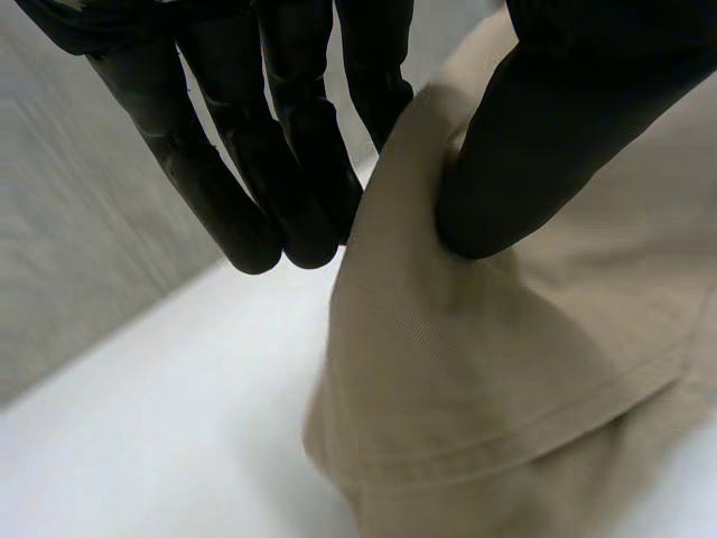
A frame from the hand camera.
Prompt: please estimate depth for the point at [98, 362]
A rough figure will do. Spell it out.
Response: fifty-five centimetres

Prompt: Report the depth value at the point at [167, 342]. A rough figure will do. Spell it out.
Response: fifty-two centimetres

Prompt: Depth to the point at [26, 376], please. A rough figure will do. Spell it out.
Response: fifty-five centimetres

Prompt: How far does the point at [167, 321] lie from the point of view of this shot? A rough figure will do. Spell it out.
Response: fifty-seven centimetres

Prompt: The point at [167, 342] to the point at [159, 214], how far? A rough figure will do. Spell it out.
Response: nineteen centimetres

